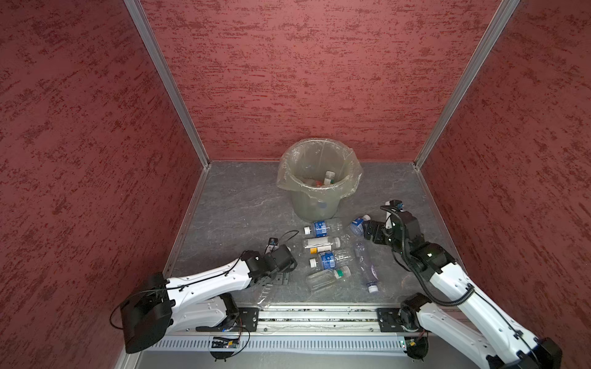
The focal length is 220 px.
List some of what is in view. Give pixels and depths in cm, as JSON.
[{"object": "tall clear bottle white cap", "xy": [368, 264], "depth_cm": 88.5}, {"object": "clear plastic bin liner", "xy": [322, 170], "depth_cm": 101.0}]
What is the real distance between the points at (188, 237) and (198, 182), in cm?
35.6
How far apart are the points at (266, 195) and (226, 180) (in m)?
0.24
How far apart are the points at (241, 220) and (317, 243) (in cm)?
35.8
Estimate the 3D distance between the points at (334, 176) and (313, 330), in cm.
59.3
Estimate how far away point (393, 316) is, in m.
0.76
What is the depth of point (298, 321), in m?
0.77
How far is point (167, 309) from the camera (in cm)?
41.3
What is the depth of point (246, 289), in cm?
82.6
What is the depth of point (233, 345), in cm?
73.1
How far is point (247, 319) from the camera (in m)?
0.76
